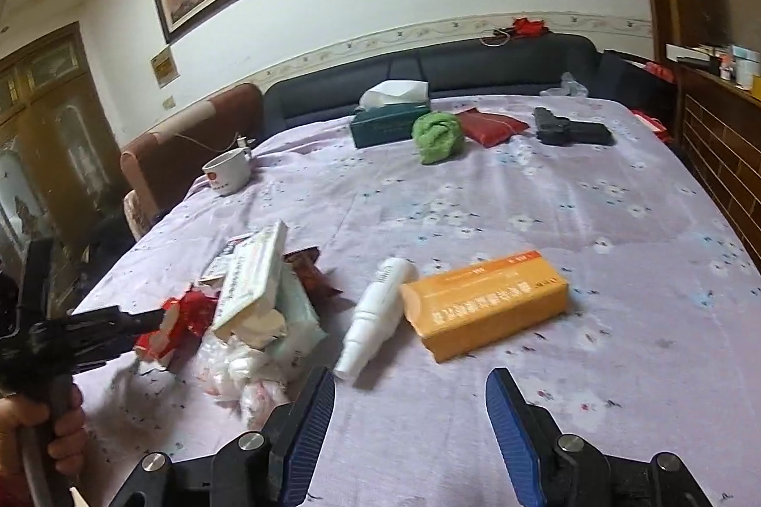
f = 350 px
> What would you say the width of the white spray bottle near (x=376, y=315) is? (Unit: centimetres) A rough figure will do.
Just about 3 cm.
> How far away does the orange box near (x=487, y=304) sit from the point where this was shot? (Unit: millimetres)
Looks like 212 mm.
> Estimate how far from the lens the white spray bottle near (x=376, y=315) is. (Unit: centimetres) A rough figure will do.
Estimated at 22 cm.
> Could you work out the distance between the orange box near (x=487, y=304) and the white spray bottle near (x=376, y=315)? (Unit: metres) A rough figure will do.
It's about 0.07 m.
